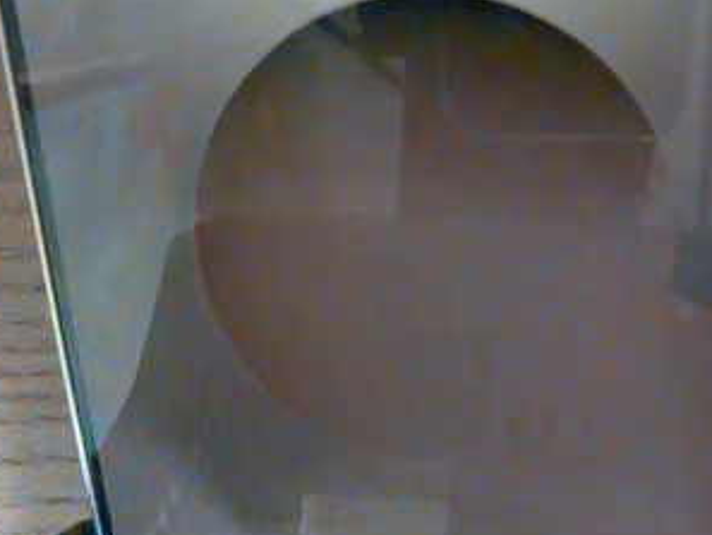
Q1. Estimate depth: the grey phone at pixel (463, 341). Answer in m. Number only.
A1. 0.079

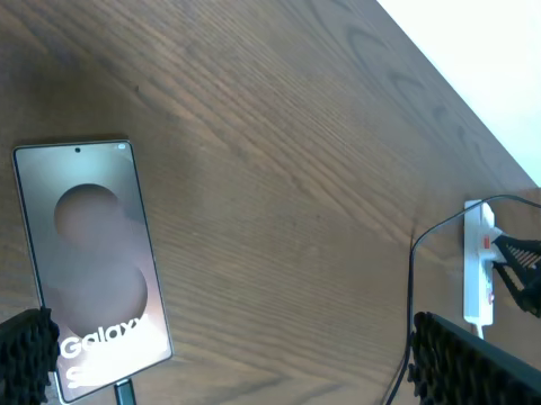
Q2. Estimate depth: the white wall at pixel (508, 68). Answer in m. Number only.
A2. 0.652

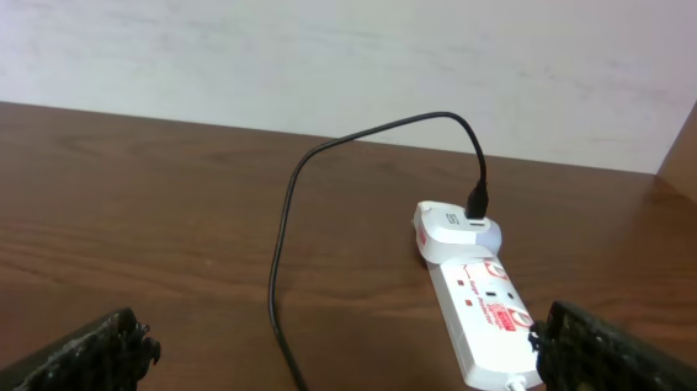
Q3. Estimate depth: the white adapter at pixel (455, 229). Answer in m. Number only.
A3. 0.346

